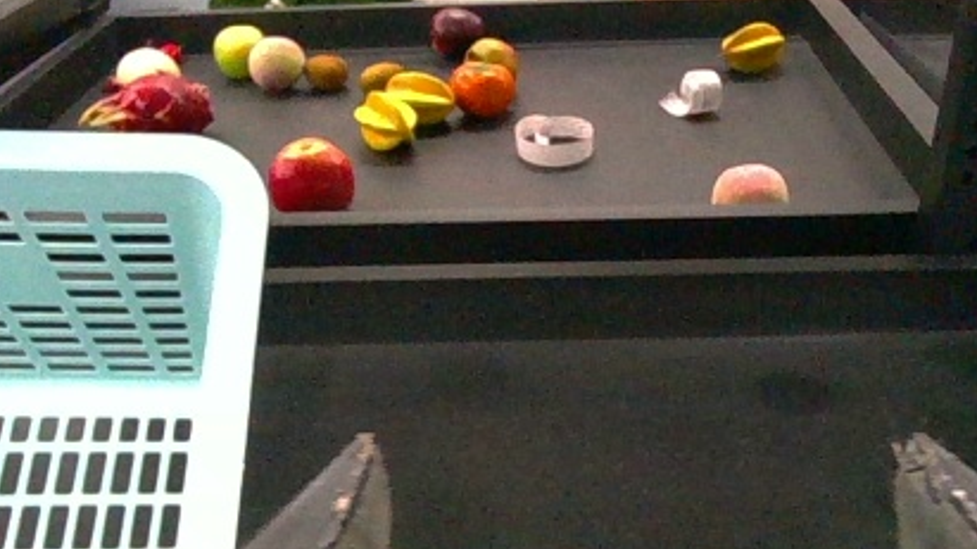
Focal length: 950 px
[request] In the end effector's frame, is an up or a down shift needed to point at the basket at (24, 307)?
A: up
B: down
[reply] B: down
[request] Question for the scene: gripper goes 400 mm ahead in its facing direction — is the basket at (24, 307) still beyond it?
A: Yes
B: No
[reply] B: No
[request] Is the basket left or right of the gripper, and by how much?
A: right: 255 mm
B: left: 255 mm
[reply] B: left: 255 mm
